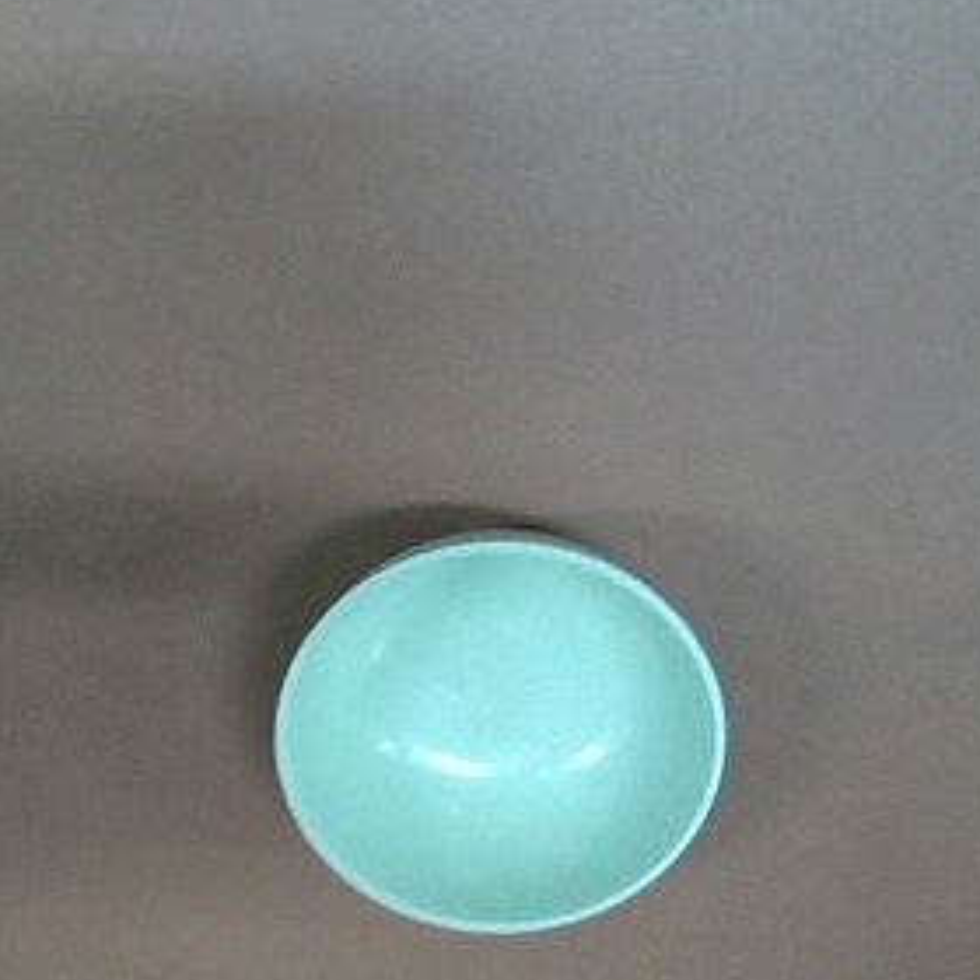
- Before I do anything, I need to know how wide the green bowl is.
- approximately 13.3 cm
